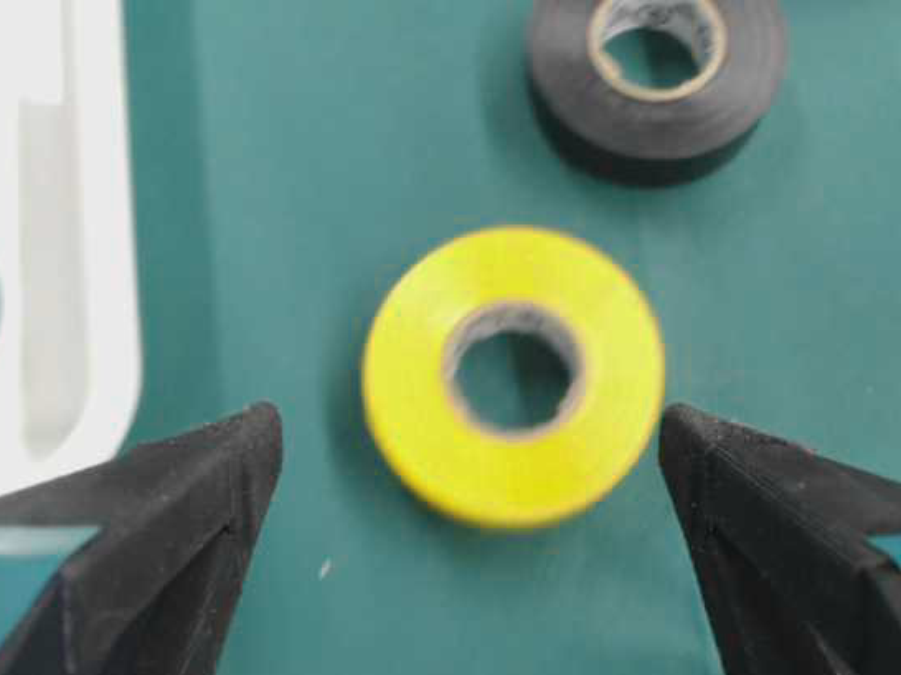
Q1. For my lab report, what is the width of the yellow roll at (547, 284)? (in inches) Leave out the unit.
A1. 3.0

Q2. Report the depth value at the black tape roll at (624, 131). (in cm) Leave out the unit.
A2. 27.7

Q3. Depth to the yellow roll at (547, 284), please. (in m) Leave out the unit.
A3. 0.266

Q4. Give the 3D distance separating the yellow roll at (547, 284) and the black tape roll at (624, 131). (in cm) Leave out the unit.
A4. 4.8

